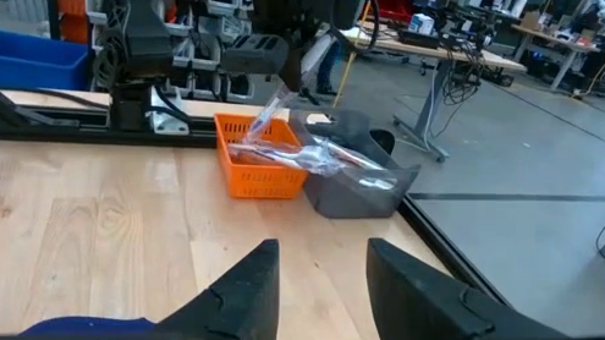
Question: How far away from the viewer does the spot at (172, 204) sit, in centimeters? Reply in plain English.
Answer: Approximately 46.6 centimeters.

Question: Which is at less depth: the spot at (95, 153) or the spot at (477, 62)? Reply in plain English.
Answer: It's the spot at (95, 153).

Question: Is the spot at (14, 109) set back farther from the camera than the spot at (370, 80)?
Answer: No.

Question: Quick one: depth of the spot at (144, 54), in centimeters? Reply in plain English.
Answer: Its depth is about 49.5 centimeters.

